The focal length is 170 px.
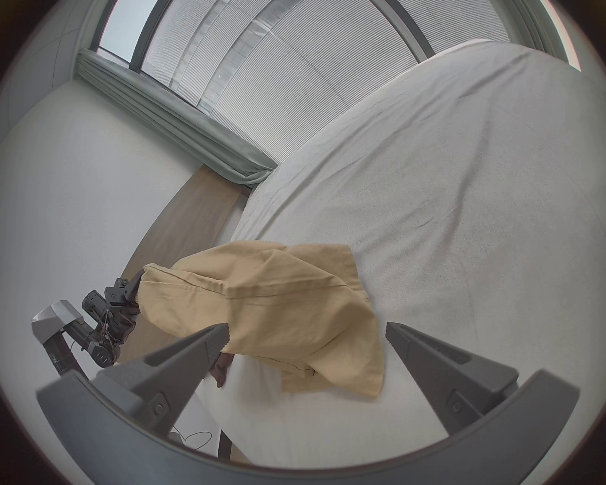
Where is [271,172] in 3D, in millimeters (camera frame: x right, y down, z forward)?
(-254, -557, 1279)

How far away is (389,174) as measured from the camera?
32.1 cm

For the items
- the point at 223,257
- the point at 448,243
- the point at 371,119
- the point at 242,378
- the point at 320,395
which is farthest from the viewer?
the point at 371,119

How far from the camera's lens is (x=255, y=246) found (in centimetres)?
28.4

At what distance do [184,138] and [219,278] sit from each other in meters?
1.34

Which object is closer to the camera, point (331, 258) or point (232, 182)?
point (331, 258)

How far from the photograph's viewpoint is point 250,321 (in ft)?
0.54

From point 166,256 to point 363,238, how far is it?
1.04 m

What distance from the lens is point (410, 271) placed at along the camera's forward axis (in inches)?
8.06

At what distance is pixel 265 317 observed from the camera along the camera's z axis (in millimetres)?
167

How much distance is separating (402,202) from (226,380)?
1.992 feet

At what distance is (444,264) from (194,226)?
48.12 inches

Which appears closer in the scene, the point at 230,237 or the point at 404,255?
the point at 404,255

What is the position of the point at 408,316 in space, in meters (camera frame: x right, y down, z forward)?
(0.132, 0.093, 0.179)

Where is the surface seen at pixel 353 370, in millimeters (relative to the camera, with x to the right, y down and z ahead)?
(57, 147, 161)

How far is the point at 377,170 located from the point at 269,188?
0.80 meters

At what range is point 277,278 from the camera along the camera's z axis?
170 mm

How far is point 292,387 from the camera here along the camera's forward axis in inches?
9.28

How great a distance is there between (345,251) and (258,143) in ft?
4.39

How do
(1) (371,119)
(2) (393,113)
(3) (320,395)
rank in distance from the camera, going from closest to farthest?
(3) (320,395), (2) (393,113), (1) (371,119)

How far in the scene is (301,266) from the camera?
0.588 ft

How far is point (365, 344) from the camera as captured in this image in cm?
16.9

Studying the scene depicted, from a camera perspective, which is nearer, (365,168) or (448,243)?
(448,243)
